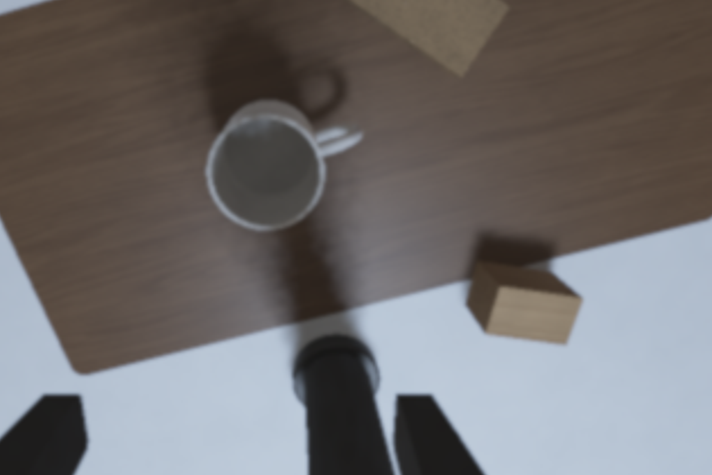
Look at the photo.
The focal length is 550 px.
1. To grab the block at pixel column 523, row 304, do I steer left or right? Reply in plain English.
Right, judging by the image.
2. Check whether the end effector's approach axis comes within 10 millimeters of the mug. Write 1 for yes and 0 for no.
0
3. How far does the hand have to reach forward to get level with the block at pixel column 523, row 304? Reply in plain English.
Approximately 347 millimeters.
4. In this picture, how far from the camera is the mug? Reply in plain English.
Maybe 494 millimeters.
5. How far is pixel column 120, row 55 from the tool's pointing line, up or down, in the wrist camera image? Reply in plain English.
You need 65 millimeters up.
